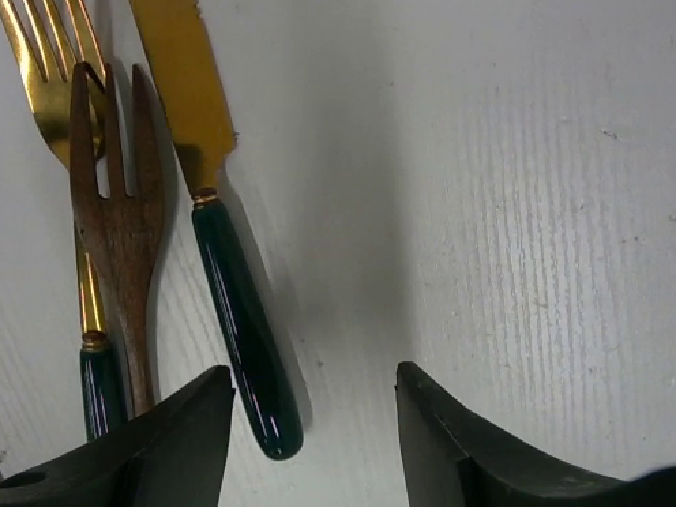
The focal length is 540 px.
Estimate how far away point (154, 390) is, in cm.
17.6
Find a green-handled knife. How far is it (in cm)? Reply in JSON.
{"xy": [171, 26], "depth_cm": 13.7}
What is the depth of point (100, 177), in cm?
15.0
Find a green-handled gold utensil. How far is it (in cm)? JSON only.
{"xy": [47, 67], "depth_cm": 14.2}
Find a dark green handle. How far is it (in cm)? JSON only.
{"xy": [265, 387], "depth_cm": 16.3}
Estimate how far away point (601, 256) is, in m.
0.15
